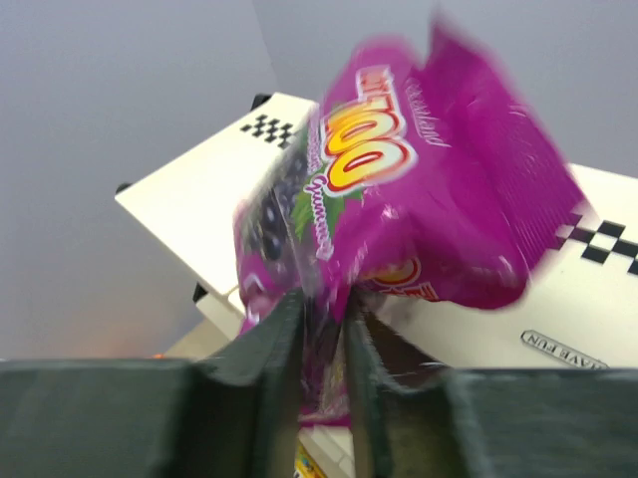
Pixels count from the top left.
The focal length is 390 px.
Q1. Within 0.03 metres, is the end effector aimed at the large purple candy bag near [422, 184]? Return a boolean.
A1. False

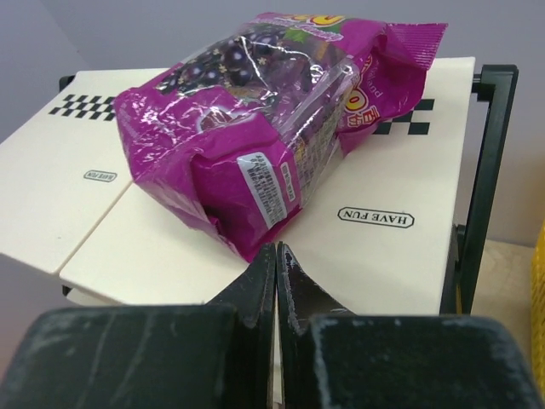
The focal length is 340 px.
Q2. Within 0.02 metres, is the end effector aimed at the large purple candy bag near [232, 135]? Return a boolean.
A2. False

